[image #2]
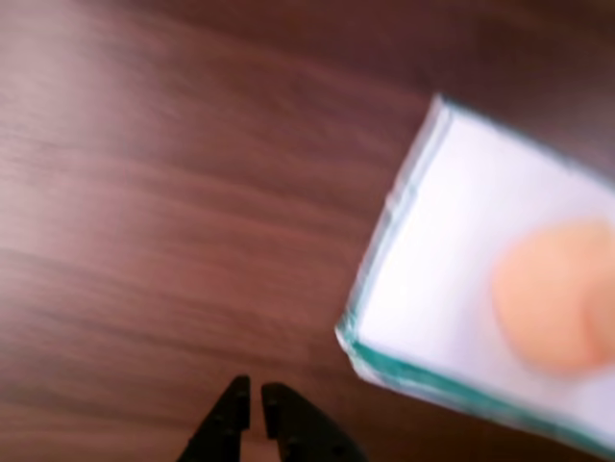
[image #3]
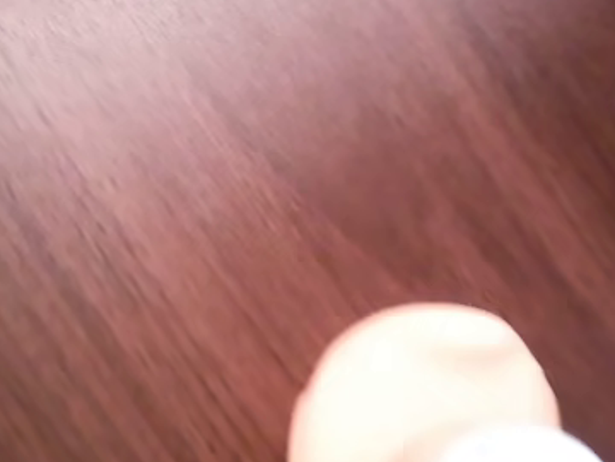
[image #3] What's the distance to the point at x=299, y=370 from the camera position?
22.0 centimeters.
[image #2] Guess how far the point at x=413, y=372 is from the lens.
24.7 centimeters.
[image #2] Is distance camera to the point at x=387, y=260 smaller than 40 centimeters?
Yes.
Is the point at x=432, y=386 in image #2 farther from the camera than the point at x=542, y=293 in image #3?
Yes.
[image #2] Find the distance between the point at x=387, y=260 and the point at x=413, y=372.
8.6 centimeters.
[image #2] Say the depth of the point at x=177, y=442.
23.1 centimeters.
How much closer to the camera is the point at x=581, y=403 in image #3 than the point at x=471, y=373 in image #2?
3.8 centimeters.
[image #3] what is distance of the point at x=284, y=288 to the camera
22.1 centimeters.
